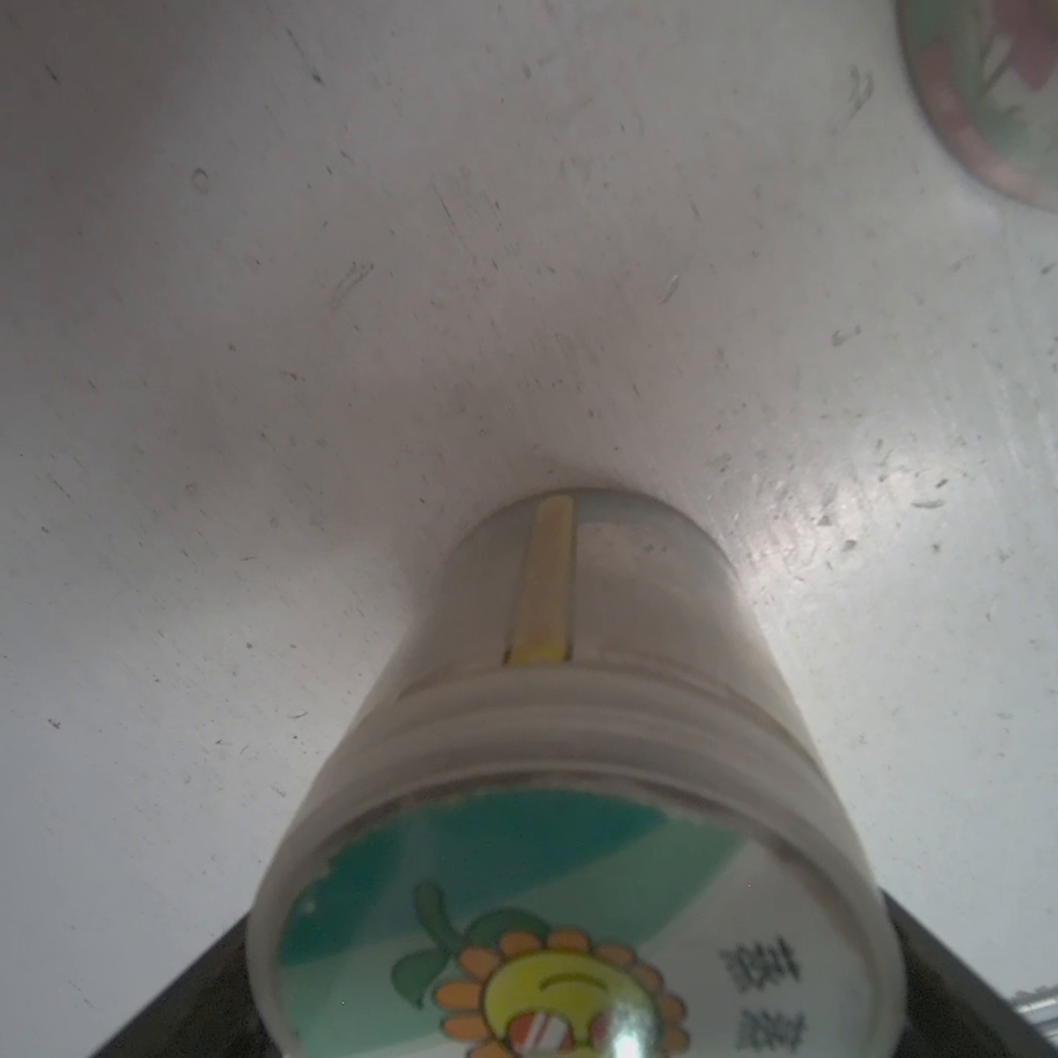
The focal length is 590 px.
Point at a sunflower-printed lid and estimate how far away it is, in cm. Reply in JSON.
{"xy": [530, 920], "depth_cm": 6.5}
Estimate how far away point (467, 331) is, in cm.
11.8
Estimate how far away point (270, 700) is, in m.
0.158
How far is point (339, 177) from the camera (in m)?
0.109
